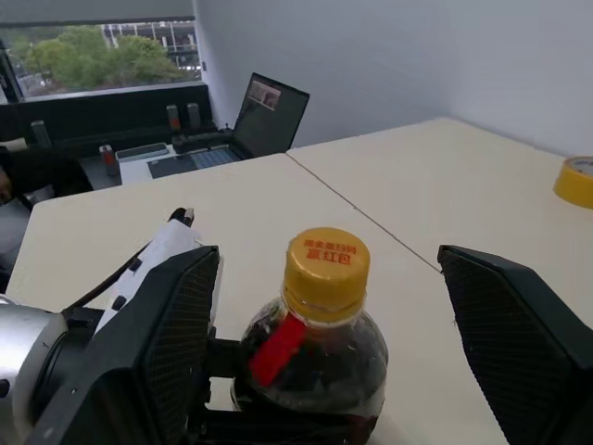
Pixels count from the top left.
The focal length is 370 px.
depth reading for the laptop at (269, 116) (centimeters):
91.3
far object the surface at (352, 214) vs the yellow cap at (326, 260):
surface at (352, 214)
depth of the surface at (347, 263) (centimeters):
10.7
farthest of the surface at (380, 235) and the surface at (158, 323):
surface at (380, 235)
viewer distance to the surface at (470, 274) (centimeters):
8.8
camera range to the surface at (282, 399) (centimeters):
13.3
